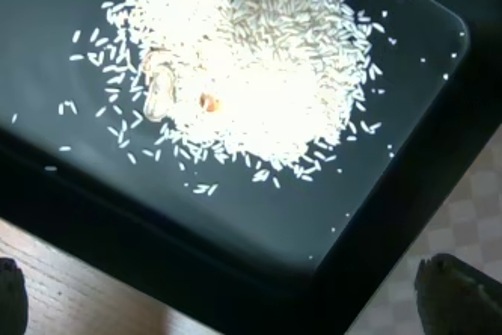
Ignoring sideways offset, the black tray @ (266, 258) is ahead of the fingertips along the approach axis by 12.5 cm.
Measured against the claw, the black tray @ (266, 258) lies right.
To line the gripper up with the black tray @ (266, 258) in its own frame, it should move 2.6 cm to the right and 11.0 cm down.
